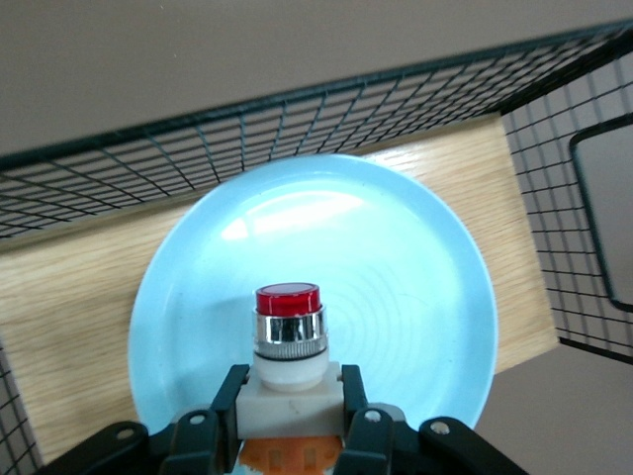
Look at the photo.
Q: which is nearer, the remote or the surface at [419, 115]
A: This photo doesn't show any remote.
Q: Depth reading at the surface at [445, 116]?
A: The depth is 10.2 inches.
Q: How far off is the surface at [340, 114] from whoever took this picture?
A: Somewhere near 8.1 inches.
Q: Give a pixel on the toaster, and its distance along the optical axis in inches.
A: This photo doesn't show any toaster.
